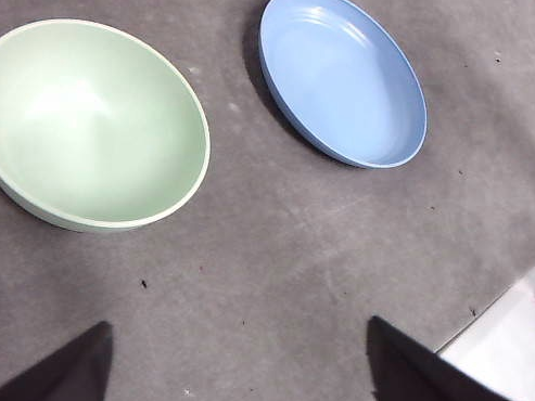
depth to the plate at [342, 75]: 0.50 m
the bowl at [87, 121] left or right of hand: left
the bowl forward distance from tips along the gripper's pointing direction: 0.23 m
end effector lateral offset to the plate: 0.10 m right
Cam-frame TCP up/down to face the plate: up
